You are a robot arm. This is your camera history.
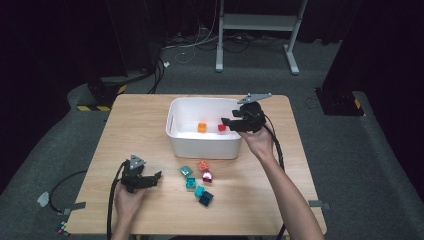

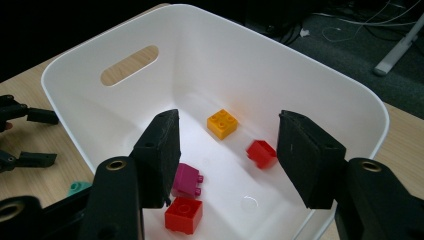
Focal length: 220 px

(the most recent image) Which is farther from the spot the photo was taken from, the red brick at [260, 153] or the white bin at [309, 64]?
The red brick is farther.
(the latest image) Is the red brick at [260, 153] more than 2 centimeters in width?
yes
